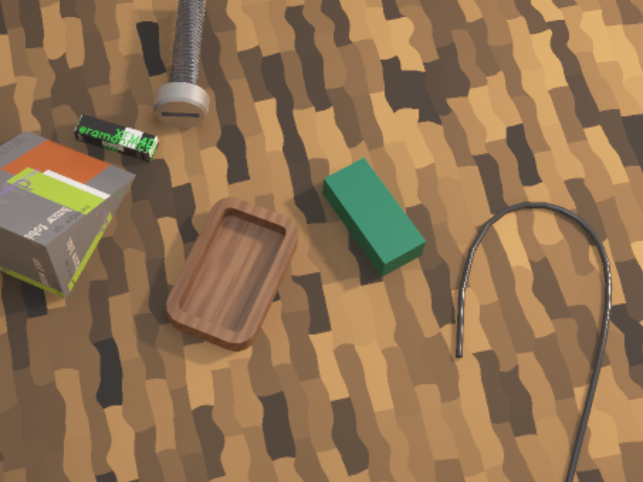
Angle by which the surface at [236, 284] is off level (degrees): 0°
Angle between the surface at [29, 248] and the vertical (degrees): 0°
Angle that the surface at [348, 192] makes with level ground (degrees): 0°
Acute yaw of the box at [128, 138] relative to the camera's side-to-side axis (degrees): 18°
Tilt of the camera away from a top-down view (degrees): 26°
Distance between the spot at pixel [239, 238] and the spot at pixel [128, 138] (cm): 10.6 cm
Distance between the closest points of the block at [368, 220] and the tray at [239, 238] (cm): 3.2 cm
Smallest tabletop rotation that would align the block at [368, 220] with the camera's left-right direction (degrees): 58°
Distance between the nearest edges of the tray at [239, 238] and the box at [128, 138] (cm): 6.0 cm
